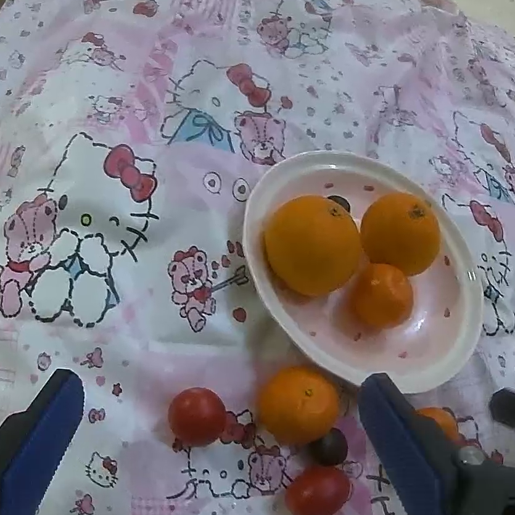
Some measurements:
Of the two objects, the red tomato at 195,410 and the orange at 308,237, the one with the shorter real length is the red tomato.
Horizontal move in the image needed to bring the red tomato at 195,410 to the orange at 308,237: right.
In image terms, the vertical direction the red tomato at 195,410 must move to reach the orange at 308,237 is up.
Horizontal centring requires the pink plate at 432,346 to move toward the left.
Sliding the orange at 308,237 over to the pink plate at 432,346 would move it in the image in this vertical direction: down.
